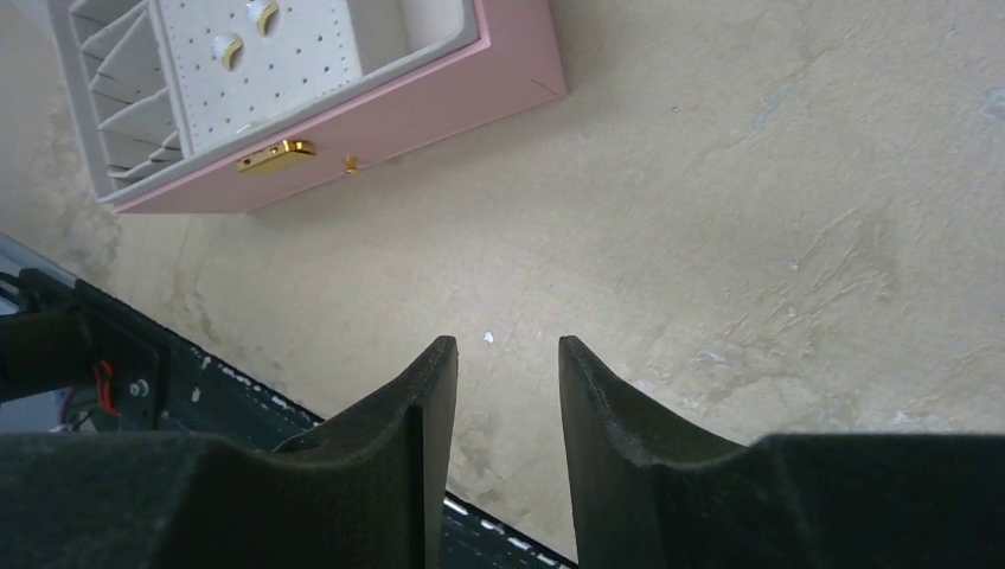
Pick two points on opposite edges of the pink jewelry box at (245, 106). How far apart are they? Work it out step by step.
Real size ≈ 23.0 cm
Edges: (72, 106), (531, 106)
Apparent size = 531 − 72 = 459 px
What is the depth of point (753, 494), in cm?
3.6
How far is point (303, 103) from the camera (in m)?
0.204
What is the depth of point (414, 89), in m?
0.185
